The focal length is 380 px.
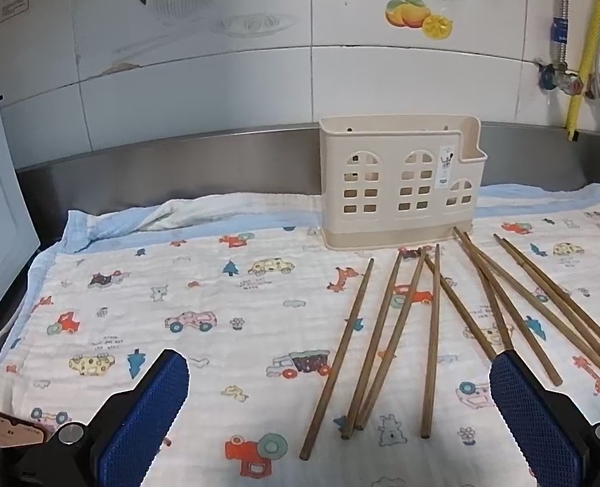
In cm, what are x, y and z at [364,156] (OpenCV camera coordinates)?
(6.5, -9.0, 37.3)

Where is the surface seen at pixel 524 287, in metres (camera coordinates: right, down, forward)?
(0.235, 0.046, 0.343)

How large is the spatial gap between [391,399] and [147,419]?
22.4cm

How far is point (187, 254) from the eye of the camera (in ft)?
1.461

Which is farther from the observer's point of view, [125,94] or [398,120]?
[125,94]

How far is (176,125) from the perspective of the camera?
0.487 meters

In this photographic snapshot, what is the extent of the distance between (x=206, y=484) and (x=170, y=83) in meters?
0.462

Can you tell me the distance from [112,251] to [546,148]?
68.9 cm

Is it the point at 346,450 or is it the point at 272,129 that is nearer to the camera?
the point at 346,450

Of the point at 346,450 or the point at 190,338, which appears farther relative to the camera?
the point at 190,338

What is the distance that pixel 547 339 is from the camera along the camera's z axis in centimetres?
28.7

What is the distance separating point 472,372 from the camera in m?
0.274

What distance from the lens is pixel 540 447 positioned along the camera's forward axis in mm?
66

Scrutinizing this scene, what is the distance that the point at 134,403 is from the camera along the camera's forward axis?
8.0 cm

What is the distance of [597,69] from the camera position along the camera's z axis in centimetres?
43.5

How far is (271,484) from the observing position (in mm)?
211

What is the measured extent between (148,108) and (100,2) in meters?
0.178
